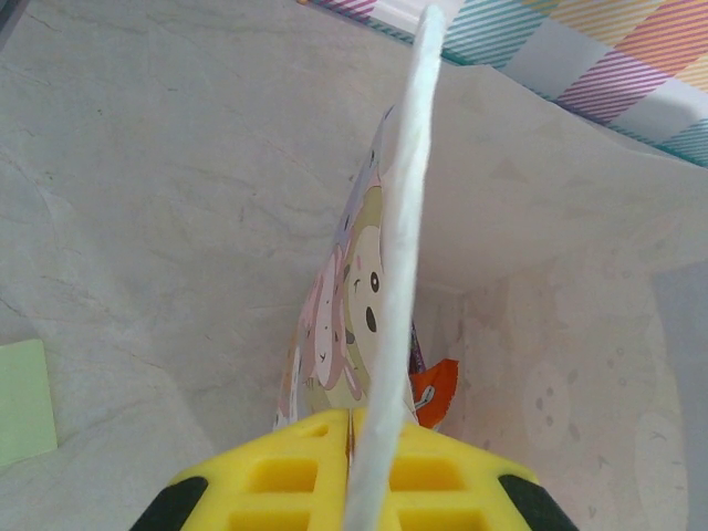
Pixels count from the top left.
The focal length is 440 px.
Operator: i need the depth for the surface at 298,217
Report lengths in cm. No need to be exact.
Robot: Somewhere near 40 centimetres.
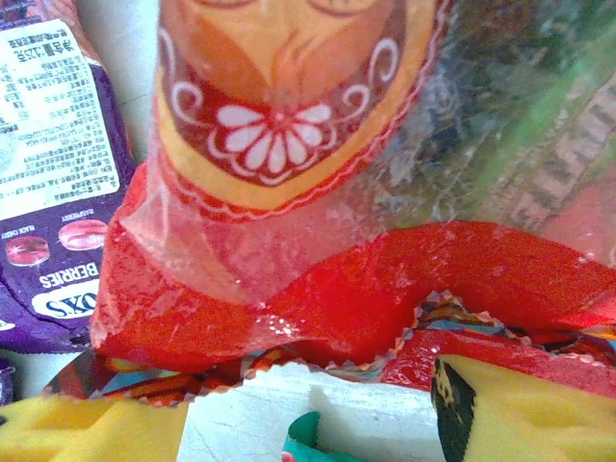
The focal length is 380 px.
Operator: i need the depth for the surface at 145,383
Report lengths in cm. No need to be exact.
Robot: Somewhere near 7 centimetres.
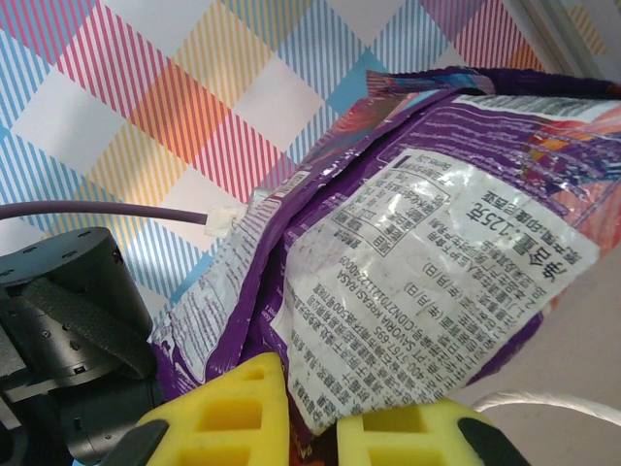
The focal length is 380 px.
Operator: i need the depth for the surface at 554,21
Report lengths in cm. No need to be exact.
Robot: Somewhere near 52 centimetres.
